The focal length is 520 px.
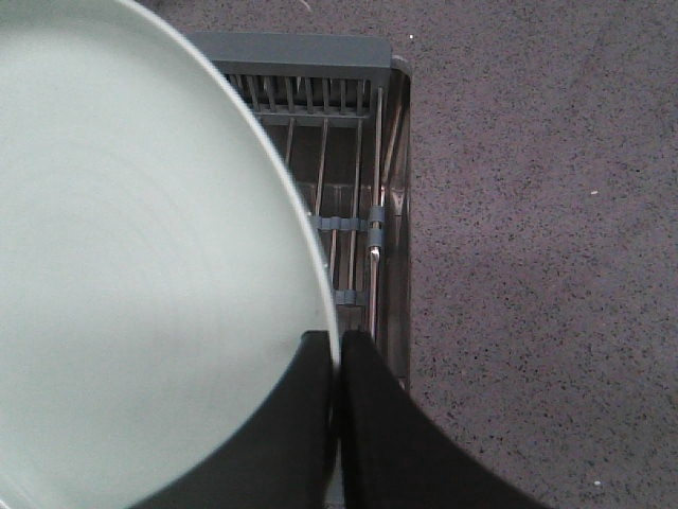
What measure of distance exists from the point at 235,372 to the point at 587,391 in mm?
273

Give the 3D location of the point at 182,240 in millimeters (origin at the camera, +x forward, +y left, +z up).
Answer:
(146, 44, 1)

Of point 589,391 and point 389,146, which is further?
point 389,146

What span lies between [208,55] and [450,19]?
229 millimetres

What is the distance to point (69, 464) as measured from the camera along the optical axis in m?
0.164

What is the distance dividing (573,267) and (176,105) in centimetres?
32.1

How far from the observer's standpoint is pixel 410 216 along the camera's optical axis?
0.402 metres

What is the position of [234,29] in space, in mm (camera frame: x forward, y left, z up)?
(498, 100, 202)

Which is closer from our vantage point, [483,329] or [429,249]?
[483,329]

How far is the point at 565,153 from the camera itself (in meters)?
0.422

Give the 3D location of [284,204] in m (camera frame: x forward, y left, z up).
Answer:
(0.137, 0.015, 0.010)

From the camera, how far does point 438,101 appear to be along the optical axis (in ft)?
1.482

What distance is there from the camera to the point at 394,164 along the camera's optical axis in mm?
444

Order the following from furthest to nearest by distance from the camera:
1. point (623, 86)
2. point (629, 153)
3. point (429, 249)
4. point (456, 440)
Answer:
point (623, 86)
point (629, 153)
point (429, 249)
point (456, 440)

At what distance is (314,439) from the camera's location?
7.5 centimetres

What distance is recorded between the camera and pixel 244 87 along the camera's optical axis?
50.5 cm

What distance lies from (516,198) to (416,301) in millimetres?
116

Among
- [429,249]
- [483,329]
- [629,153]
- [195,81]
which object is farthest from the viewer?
[629,153]

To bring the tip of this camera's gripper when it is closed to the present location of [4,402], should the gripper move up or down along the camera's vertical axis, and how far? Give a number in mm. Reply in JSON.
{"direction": "down", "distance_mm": 21}

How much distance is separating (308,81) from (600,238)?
0.285 metres

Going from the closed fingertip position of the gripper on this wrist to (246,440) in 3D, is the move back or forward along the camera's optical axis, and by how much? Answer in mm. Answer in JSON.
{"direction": "back", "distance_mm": 47}

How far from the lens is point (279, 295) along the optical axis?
140 millimetres

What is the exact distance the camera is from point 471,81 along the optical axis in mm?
461

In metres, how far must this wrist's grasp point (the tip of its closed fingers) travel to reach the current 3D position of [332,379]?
0.021

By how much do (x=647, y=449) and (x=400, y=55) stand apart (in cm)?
35.9

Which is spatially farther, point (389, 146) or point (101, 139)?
point (389, 146)

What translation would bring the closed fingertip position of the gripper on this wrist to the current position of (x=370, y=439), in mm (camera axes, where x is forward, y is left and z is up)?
(-45, -4, 2)
